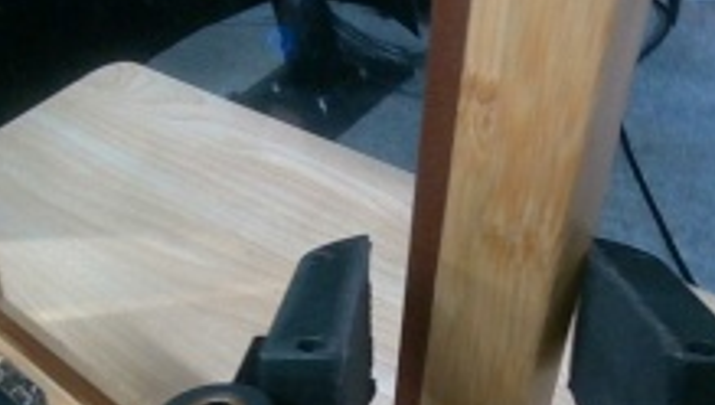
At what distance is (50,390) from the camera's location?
0.232 metres

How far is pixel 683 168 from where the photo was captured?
124.6cm

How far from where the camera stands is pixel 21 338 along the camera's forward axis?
0.249m

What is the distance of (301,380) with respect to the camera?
7.2 cm

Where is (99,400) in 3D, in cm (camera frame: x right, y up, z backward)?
(-8.1, -6.3, -22.5)

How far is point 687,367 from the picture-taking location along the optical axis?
6.8 cm

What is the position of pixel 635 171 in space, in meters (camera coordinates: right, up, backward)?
(0.495, 0.055, -1.242)

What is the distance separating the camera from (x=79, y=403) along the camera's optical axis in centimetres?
22.3

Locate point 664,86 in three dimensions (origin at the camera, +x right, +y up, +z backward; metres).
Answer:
(0.628, 0.236, -1.434)

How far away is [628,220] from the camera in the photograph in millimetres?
1174

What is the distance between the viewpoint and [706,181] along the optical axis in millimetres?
1210

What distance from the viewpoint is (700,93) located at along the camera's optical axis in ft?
4.593
